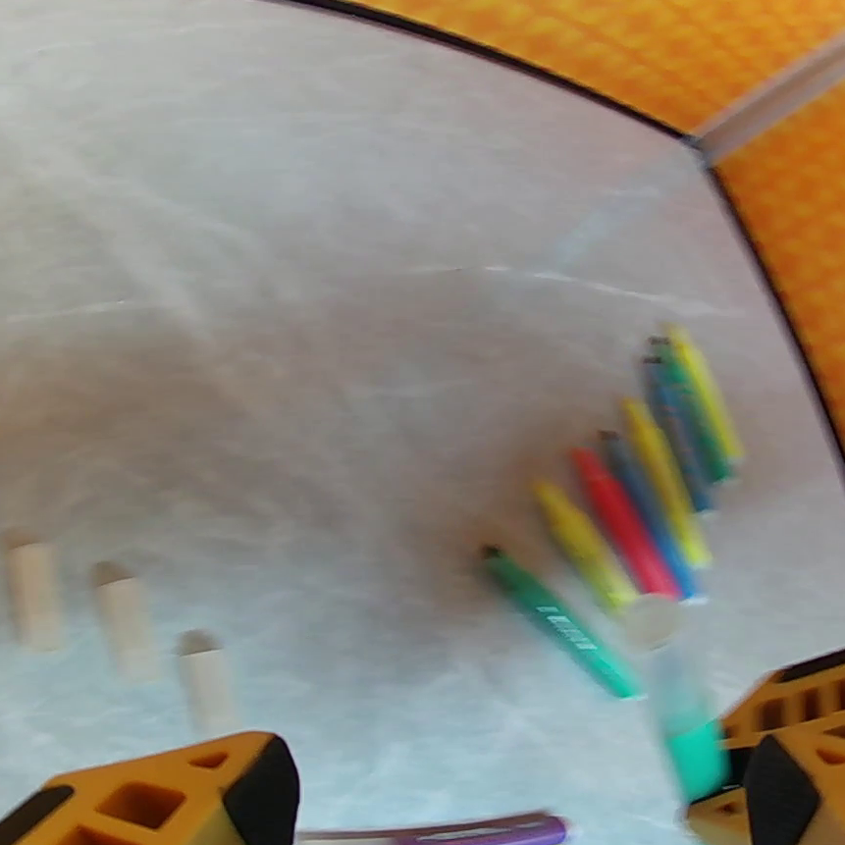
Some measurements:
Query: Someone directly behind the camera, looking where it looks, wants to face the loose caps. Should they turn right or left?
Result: left
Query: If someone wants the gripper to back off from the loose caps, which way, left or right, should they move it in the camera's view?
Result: right
